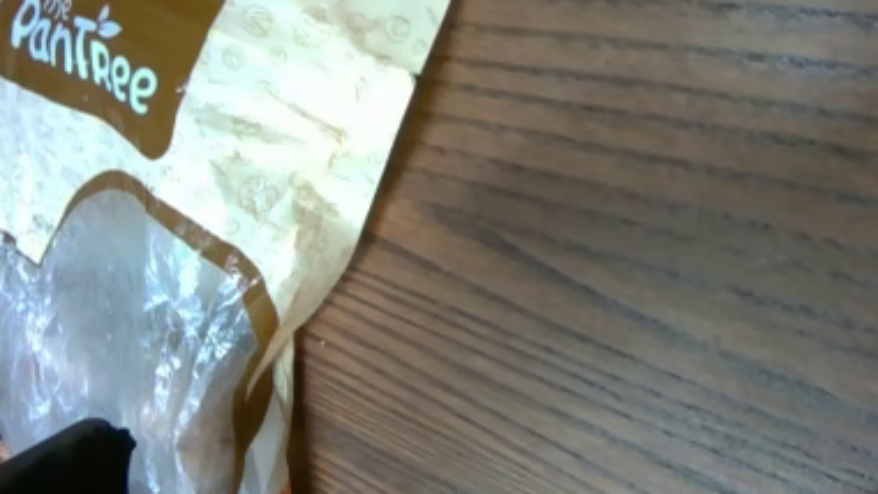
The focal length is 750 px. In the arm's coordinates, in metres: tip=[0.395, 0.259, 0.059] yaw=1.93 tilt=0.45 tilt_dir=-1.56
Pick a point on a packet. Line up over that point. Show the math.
Packet: at (199, 8)
Going straight down, the gripper lands at: (659, 281)
Offset right in the image ≈ -0.094 m
Offset up in the image ≈ 0.052 m
Image right, in the arm's axes = (cos(yaw), sin(yaw)) = (cos(1.93), sin(1.93)) = (-0.352, 0.936)
Image up, in the arm's axes = (-sin(yaw), cos(yaw)) = (-0.936, -0.352)
Move = offset right × image right + offset up × image up = -0.094 × (-0.352, 0.936) + 0.052 × (-0.936, -0.352) = (-0.016, -0.106) m
Goal = tip + move = (0.395, 0.259) + (-0.016, -0.106) = (0.379, 0.153) m
Distance to move = √((-0.016)² + (-0.106)²) = 0.107 m
Lined up before the move (within 0.02 m)? 0.107 ≥ 0.02, so no
